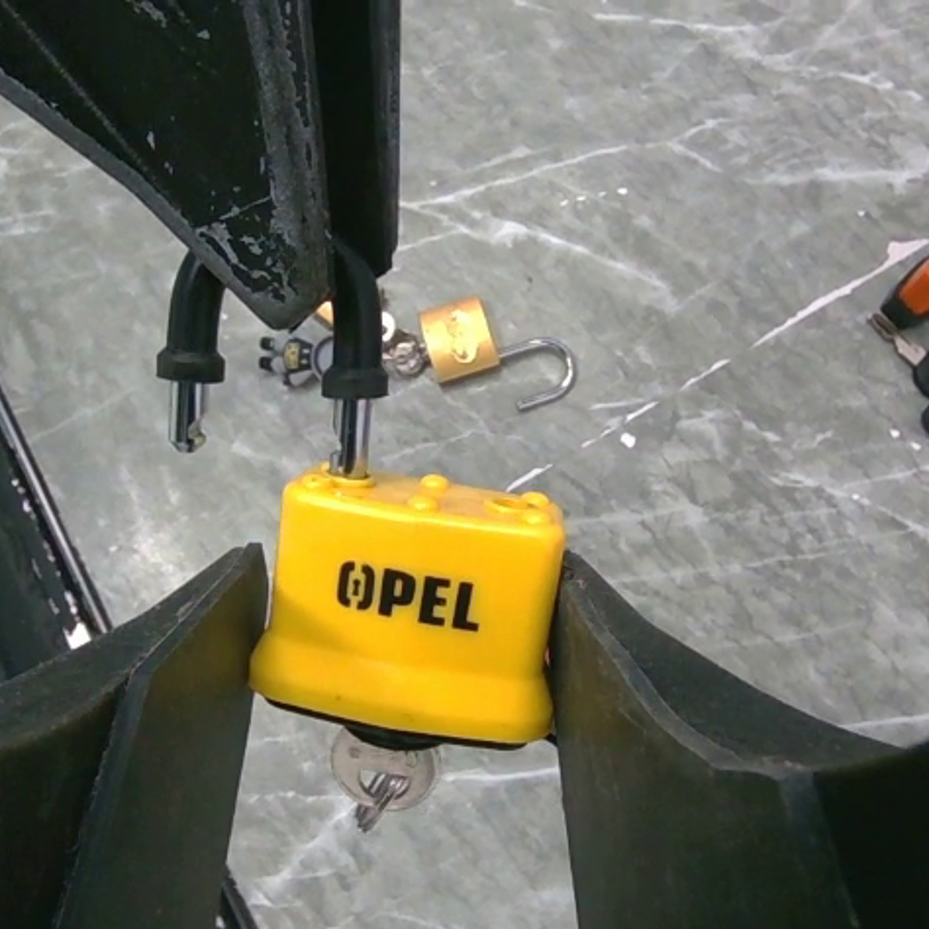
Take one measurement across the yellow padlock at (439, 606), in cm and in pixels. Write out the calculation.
Physical size ≈ 4.2 cm
Opposite edges: (274, 578), (548, 626)
Apparent size = √((548 - 274)² + (626 - 578)²) = 278 px
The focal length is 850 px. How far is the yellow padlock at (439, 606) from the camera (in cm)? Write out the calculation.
Depth = focal length × physical size / apparent size = 850 × 4.2 / 278 = 12.8 cm
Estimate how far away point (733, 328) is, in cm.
40.6
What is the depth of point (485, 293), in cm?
42.0
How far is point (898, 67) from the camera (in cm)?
42.6
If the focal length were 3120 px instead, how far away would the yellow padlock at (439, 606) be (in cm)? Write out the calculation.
Depth = focal length × physical size / apparent size = 3120 × 4.2 / 278 = 47.1 cm
